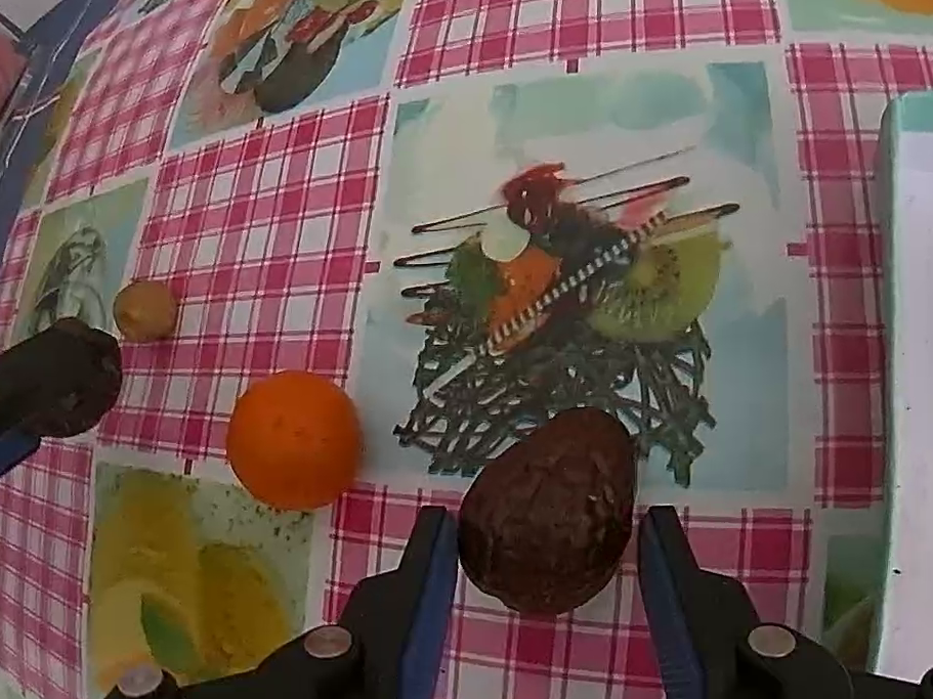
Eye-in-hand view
### Any idea how wide the green fruit seen at (667, 286) is?
A: 4.3 cm B: 2.1 cm
B

### So how far is the small brown fruit seen at (143, 309) from the orange seen at (291, 434)?
A: 4.6 cm B: 9.8 cm
B

### The small brown fruit seen at (143, 309) or the orange seen at (291, 434): which one is nearer the camera?
A: the small brown fruit B: the orange
B

### Can u tell how long the green fruit seen at (667, 286) is
A: 2.1 cm B: 6.5 cm C: 3.7 cm
C

